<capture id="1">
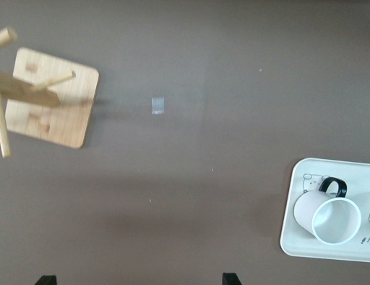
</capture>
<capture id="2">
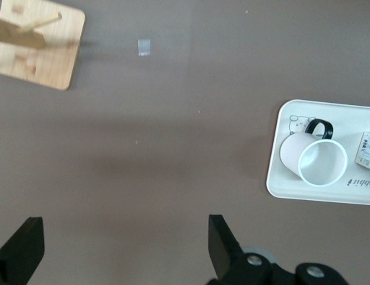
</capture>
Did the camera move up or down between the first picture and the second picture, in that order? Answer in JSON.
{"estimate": "down"}
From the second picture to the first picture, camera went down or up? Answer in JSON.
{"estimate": "up"}
